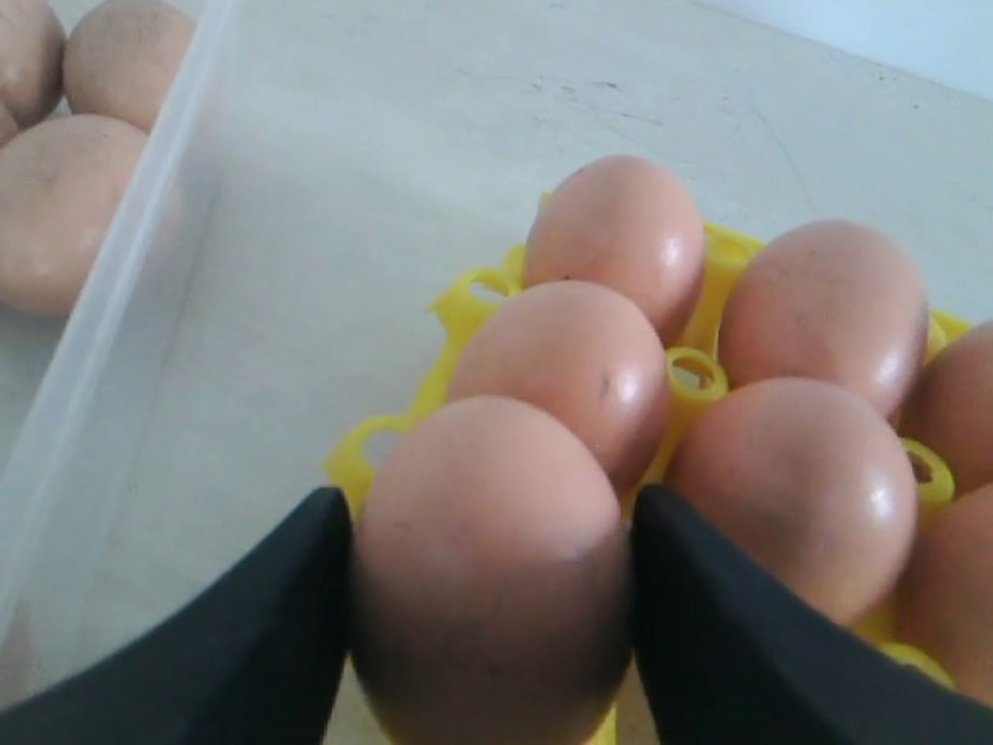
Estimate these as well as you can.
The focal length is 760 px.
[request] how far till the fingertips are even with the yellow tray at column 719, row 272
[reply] 5.3 centimeters
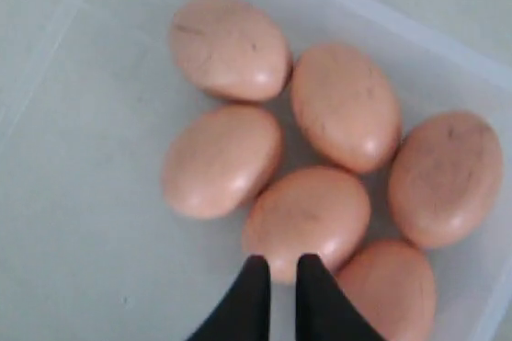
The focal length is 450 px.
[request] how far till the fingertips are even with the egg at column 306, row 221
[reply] 5.5 centimeters
